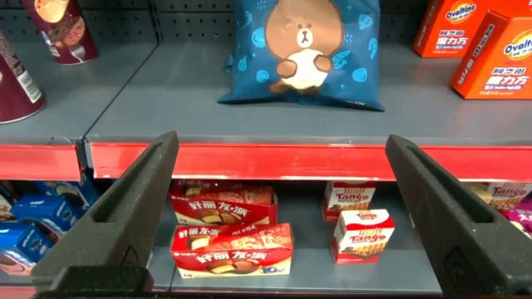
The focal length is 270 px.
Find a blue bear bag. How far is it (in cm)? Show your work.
Pixel: (303, 59)
Opposite edges: (231, 55), (377, 55)
Apparent size = 377 - 231 = 146 px
Physical size ~ 17.7 cm
Depth = focal length * physical size / apparent size = 270 * 17.7 / 146 = 32.7 cm
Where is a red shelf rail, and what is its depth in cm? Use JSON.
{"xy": [243, 161], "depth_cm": 30.3}
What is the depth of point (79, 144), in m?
0.30
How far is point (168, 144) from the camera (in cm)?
11.1
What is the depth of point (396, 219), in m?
0.69
